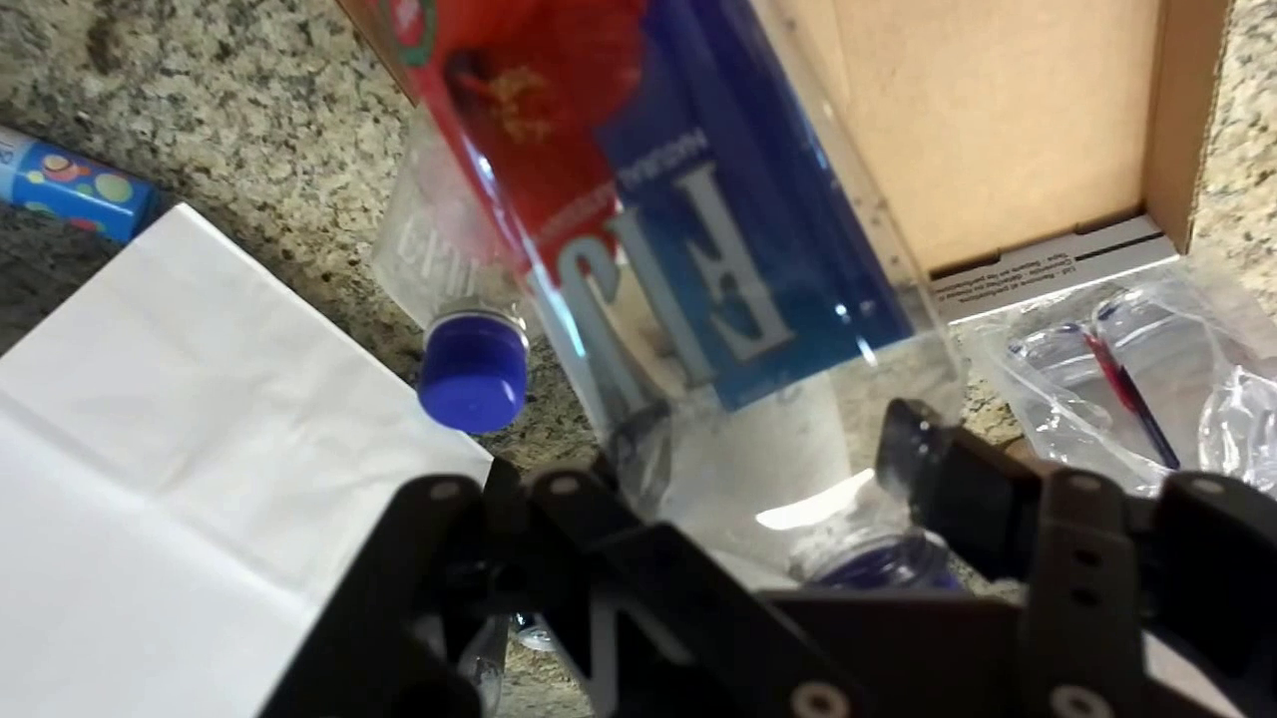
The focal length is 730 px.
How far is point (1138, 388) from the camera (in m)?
0.448
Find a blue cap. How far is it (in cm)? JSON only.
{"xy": [474, 374], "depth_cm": 20.8}
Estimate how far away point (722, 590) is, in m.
0.088
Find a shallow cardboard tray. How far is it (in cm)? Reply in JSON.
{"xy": [999, 130], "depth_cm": 37.9}
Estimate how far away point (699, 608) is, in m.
0.085
